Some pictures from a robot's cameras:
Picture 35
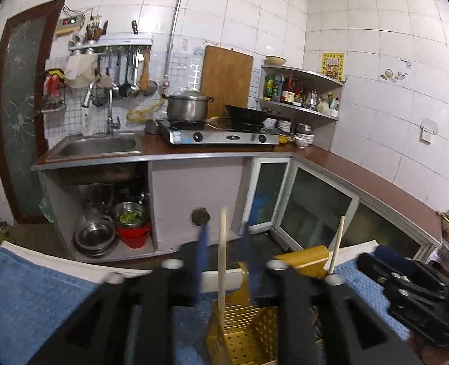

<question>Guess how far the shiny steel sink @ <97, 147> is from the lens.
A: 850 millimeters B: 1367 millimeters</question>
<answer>A</answer>
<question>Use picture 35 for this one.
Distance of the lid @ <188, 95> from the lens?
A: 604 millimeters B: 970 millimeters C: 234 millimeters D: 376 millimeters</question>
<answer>B</answer>
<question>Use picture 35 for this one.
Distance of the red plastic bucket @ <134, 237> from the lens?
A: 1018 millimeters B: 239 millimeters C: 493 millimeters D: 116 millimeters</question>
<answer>A</answer>
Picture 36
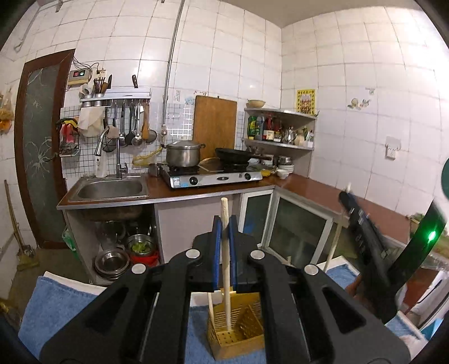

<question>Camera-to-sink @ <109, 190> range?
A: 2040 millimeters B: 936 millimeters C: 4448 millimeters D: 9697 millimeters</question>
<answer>B</answer>
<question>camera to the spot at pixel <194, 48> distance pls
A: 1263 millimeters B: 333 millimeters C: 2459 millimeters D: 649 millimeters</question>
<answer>A</answer>
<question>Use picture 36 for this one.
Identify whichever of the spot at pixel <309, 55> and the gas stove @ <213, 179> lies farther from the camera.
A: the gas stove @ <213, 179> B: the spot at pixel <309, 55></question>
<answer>B</answer>
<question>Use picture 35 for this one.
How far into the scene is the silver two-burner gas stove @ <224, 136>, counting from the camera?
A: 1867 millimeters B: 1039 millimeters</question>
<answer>B</answer>
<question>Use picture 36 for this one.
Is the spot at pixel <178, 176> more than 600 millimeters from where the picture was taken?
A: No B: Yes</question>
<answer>B</answer>
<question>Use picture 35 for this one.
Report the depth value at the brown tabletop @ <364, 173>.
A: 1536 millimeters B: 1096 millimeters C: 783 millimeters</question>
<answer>B</answer>
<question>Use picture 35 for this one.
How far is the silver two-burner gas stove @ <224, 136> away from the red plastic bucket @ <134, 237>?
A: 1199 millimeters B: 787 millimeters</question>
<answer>B</answer>
